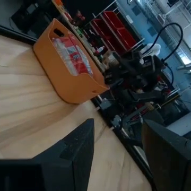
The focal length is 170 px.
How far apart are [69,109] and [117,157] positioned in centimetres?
25.6

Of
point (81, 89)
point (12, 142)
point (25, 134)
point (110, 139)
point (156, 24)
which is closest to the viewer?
point (12, 142)

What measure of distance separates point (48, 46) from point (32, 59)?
62 millimetres

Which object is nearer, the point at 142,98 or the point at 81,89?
the point at 81,89

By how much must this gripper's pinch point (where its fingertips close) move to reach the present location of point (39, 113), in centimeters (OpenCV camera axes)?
(-14.1, 2.0, 28.9)

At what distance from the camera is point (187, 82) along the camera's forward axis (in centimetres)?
498.4

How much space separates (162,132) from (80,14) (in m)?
3.711

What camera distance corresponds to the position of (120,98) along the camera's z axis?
75.0 cm

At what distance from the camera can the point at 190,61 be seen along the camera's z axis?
476.3 centimetres

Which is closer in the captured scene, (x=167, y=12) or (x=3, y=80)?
(x=3, y=80)

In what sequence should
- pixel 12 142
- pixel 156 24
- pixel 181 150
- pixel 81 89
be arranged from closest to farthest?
pixel 181 150, pixel 12 142, pixel 81 89, pixel 156 24

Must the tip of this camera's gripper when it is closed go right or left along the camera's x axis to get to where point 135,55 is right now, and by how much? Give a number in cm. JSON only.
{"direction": "right", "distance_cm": 12.5}

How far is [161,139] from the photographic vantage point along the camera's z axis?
75mm

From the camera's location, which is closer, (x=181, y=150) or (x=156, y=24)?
(x=181, y=150)

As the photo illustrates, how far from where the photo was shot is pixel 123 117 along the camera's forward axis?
2.584ft

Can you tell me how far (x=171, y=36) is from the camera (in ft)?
15.618

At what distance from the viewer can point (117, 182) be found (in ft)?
1.638

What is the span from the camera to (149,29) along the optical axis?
4.737 meters

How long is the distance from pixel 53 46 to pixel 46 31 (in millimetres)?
67

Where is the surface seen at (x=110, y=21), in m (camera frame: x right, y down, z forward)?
(0.348, -1.668, 3.893)

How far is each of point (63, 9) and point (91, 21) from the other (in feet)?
2.507

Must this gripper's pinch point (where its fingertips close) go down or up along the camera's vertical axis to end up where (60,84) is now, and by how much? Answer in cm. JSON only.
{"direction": "up", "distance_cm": 5.3}

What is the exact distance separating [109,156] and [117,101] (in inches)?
11.04

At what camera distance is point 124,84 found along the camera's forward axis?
664 millimetres

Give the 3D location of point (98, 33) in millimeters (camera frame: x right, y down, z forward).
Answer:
(56, -1329, 3675)

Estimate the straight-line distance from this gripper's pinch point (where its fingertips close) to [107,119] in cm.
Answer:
67.2

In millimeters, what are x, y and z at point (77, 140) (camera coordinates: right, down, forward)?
(-8, 19, 74)
